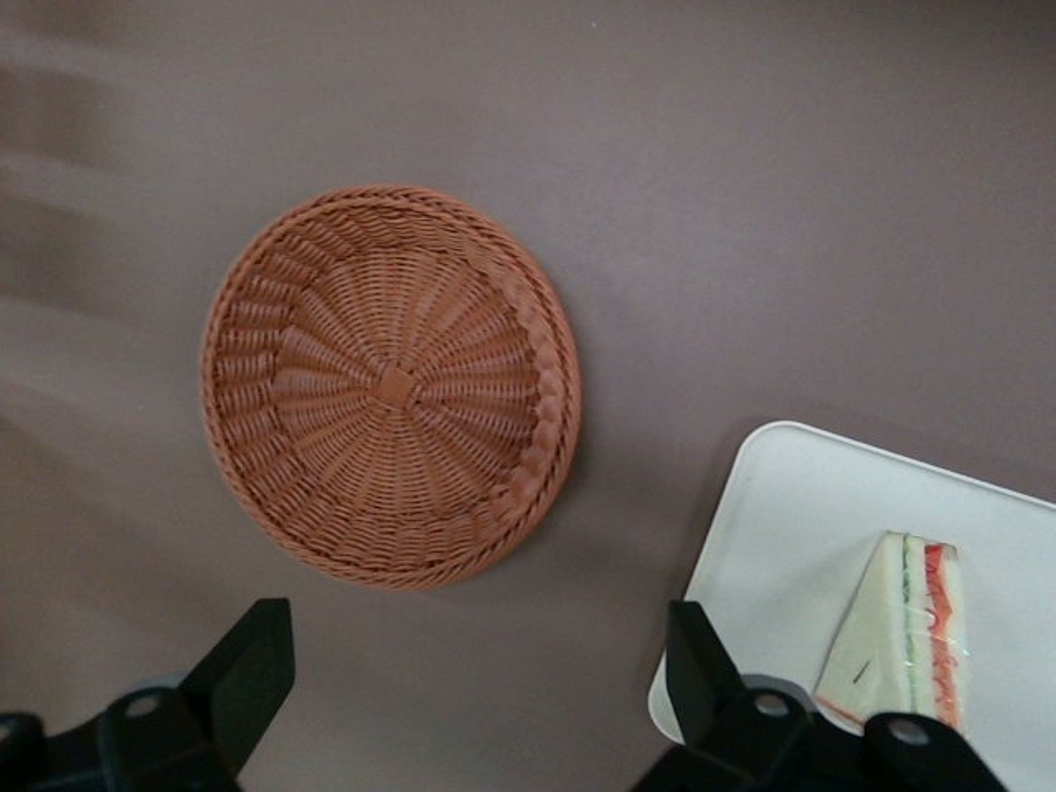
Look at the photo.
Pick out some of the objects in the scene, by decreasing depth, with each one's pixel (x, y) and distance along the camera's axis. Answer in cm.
- brown wicker basket: [391, 383], 50.1 cm
- white tray: [799, 518], 47.0 cm

